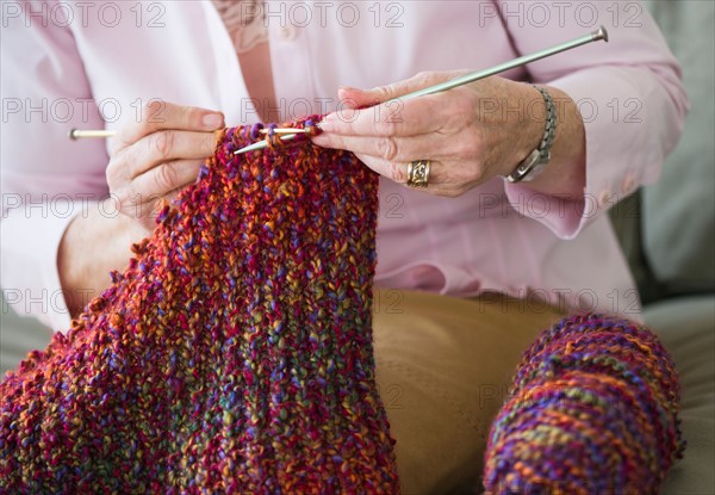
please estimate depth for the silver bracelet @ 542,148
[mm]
Roughly 896 millimetres from the viewpoint.
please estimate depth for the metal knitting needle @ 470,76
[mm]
Roughly 805 millimetres from the viewpoint.
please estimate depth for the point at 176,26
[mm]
Roughly 989 millimetres from the viewpoint.
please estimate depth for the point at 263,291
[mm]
Roughly 802 millimetres from the viewpoint.
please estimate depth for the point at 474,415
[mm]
Roughly 897 millimetres from the viewpoint.
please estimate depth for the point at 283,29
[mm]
Roughly 952 millimetres from the viewpoint.
